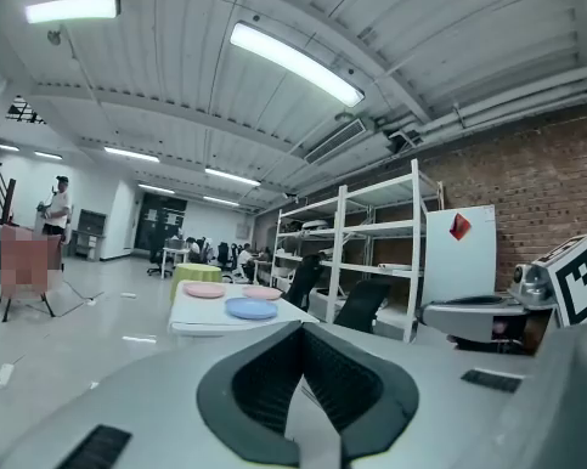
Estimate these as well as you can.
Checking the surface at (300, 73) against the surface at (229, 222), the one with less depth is the surface at (300, 73).
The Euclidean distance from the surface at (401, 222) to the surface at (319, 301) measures 7 feet.
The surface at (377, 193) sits 6 feet from the camera.
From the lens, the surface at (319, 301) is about 10 feet away.
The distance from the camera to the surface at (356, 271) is 9 feet.
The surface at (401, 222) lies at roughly 5 feet from the camera.
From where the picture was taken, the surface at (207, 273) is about 7 feet away.
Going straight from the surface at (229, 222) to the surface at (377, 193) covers 16 feet.
